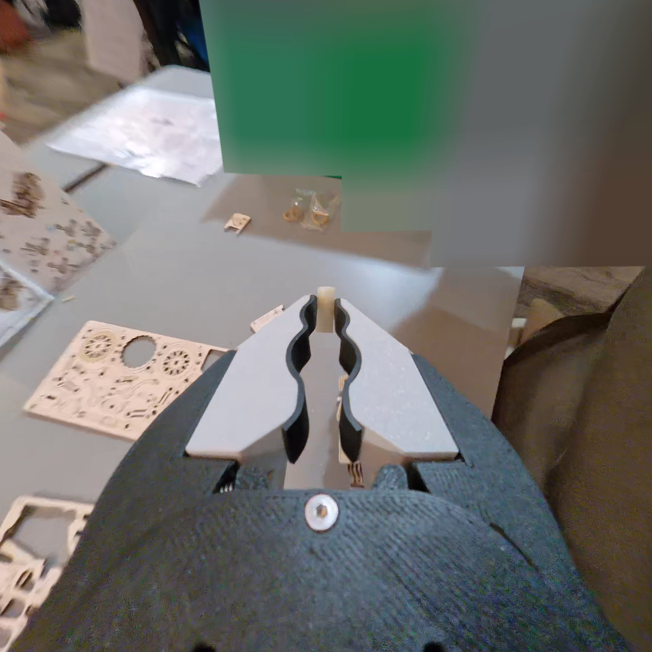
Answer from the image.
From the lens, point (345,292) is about 29.2cm away.
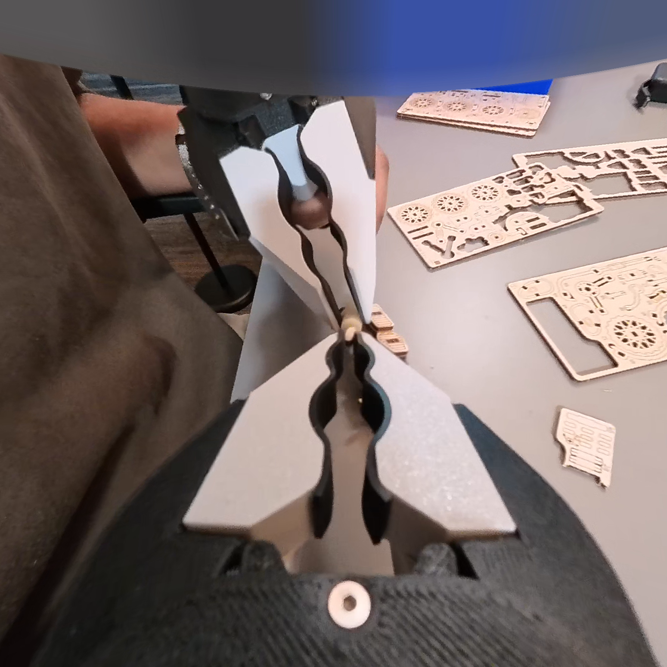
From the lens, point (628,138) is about 37.5cm away.
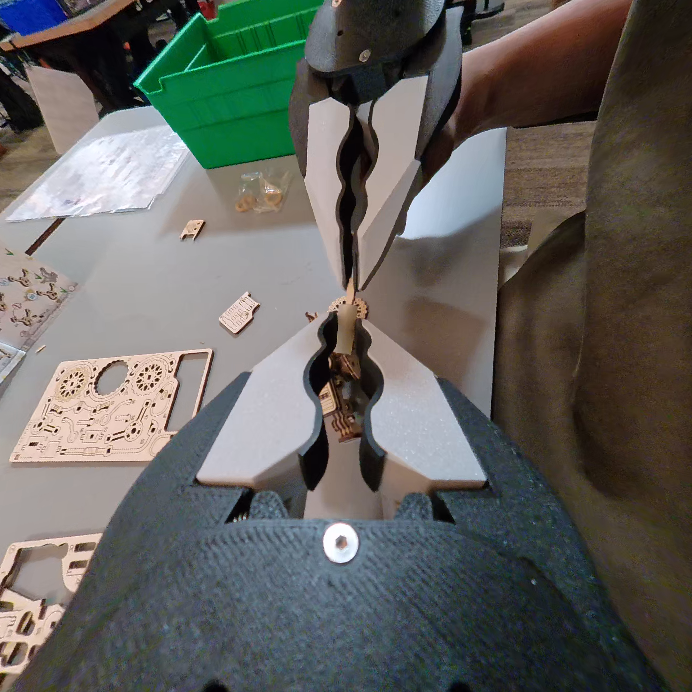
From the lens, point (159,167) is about 43.7cm away.
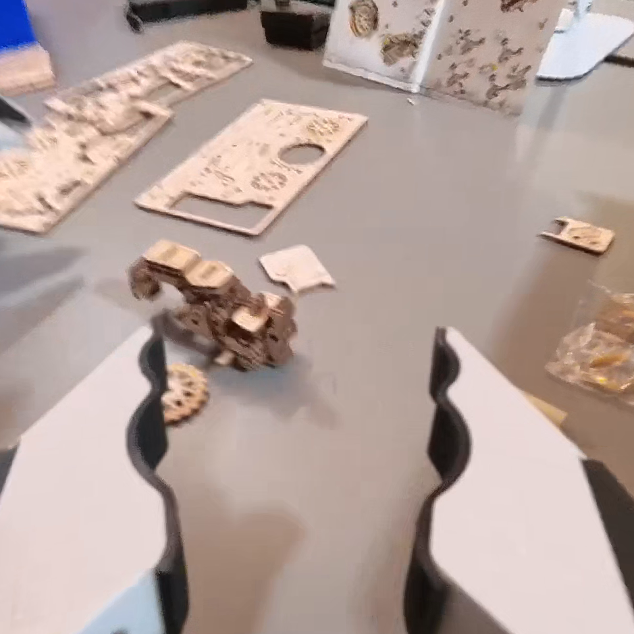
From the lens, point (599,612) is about 6.3cm away.
